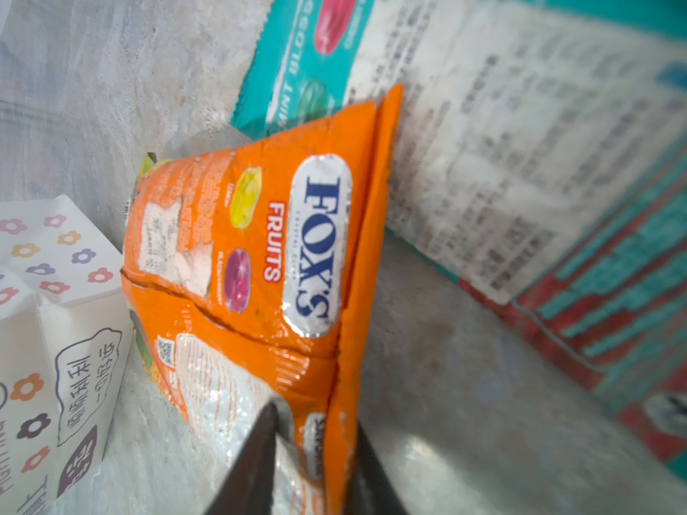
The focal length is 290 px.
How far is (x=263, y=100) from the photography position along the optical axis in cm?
10.4

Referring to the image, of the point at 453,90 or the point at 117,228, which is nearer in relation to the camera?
the point at 453,90

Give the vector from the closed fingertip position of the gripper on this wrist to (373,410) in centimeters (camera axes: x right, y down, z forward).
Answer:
(2.1, 0.1, 1.3)

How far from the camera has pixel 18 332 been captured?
140 millimetres

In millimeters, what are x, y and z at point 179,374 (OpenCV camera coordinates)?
(-66, 44, 109)

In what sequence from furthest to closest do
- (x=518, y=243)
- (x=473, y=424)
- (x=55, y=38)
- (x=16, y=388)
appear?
1. (x=55, y=38)
2. (x=16, y=388)
3. (x=473, y=424)
4. (x=518, y=243)

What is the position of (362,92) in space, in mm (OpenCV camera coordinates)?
(5, -41, 79)

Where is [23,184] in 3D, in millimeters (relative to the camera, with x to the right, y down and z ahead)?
(-418, -90, 330)

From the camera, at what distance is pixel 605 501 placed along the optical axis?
0.078 m

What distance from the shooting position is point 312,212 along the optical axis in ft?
0.225

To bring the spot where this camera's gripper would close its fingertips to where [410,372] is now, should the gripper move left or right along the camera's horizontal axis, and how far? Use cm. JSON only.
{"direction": "right", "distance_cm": 3.2}

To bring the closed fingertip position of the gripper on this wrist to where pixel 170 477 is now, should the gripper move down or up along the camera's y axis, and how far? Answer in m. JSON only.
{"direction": "down", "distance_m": 0.091}

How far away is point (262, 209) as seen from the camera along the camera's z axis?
7.5 centimetres

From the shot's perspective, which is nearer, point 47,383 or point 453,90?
point 453,90

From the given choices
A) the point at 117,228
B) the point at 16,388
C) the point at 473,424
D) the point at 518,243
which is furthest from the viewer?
the point at 117,228

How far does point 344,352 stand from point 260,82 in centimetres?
9.4

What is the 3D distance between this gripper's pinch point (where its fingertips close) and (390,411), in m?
0.028

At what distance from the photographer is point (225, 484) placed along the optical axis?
59 mm

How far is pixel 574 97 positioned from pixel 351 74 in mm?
50

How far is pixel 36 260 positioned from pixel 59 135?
0.553ft

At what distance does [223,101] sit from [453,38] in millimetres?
117

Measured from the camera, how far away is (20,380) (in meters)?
0.146

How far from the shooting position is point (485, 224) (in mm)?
68

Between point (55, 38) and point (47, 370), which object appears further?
point (55, 38)

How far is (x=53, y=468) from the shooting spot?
0.614 ft

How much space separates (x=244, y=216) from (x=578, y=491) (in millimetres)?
109

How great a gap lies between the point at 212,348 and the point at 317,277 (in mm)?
50
